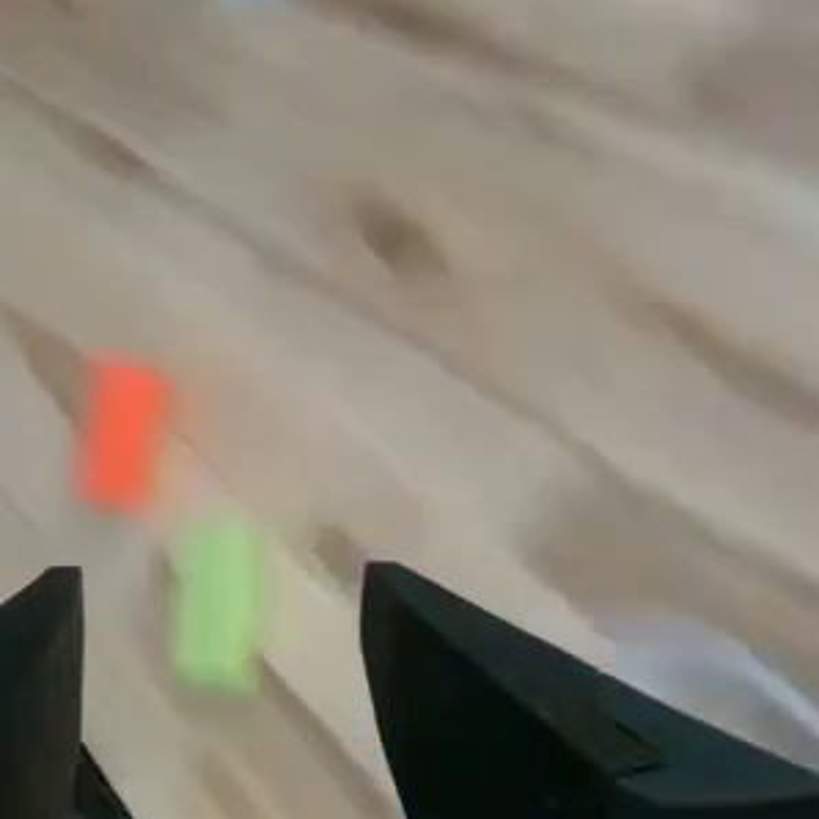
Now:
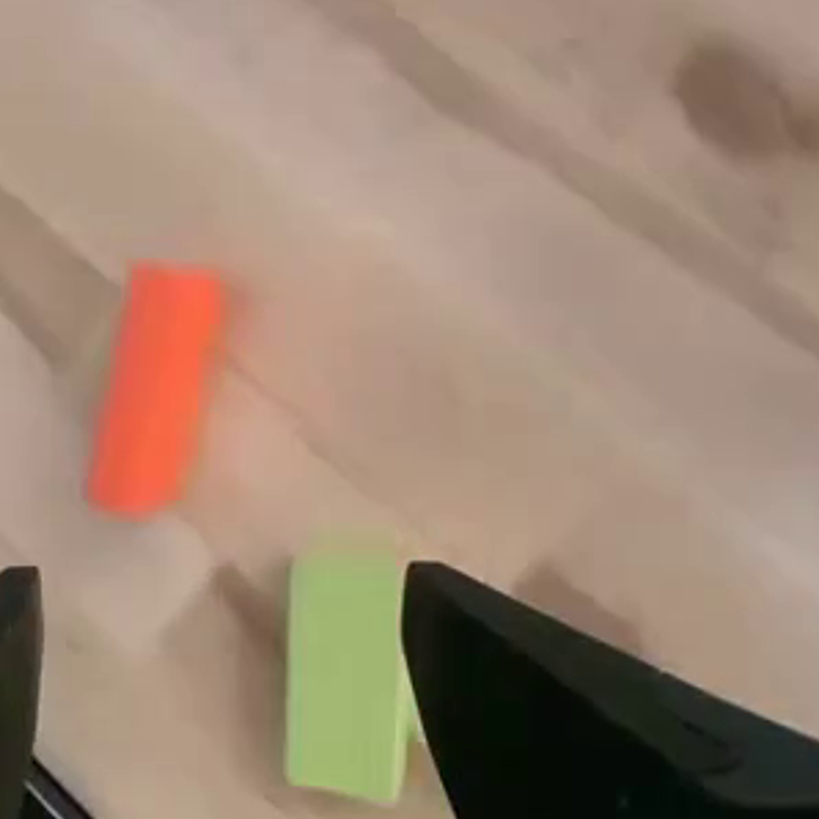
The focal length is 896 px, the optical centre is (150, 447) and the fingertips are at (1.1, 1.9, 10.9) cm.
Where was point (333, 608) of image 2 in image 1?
[208, 563]
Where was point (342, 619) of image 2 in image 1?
[213, 571]
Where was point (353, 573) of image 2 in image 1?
[219, 540]
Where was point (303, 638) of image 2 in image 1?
[191, 584]
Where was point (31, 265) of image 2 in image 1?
[71, 377]
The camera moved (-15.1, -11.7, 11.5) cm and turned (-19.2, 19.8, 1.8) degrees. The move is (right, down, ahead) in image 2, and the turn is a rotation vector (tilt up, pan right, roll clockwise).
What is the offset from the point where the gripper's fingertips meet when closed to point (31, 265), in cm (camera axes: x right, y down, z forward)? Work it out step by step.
Match in image 1: (71, 377)
Lens distortion: small
With the camera's turn undone = (71, 377) rotated by (19.2, -19.8, -1.8) degrees = (-301, 34)
Parallax in x = -301 - 31 = -332 px
Pixels from centre = -301 - 150 = -451 px
Depth = (focal length · move right - pixels from centre · move ahead) / parallax = (896 · (-15.1) - (-451) · 11.5) / (-332) = (-13529.6 - (-5186.5)) / (-332) = -8343.1 / (-332) = 25.1 cm
Right of the camera = (x - centre x) · depth / focal length = (31 - 150) · 25.1 / 896 = -3.3 cm
Down from the camera = (y - centre y) · depth / focal length = (265 - 447) · 25.1 / 896 = -5.1 cm
From the fingertips = (right, down, depth) - fingertips = (-3.3, -5.1, 25.1) - (1.1, 1.9, 10.9) = (-4.4, -7.0, 14.2) cm
If I closed now, would that point be between the fingertips? no
